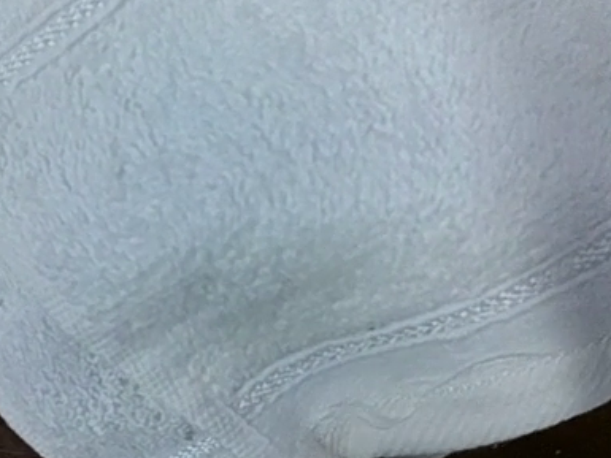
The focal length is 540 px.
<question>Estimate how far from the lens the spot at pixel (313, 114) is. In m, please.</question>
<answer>The spot at pixel (313, 114) sits about 0.080 metres away.</answer>
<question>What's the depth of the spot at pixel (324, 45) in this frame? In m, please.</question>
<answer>The spot at pixel (324, 45) sits about 0.078 metres away.</answer>
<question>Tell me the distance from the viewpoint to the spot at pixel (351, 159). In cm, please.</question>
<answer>Somewhere near 8.2 centimetres.</answer>
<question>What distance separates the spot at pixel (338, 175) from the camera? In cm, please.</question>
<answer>8.2 centimetres.</answer>
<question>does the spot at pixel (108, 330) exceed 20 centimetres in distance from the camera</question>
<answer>Nope.</answer>
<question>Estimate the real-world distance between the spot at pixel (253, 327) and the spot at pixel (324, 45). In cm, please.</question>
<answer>Roughly 4.7 centimetres in a straight line.</answer>
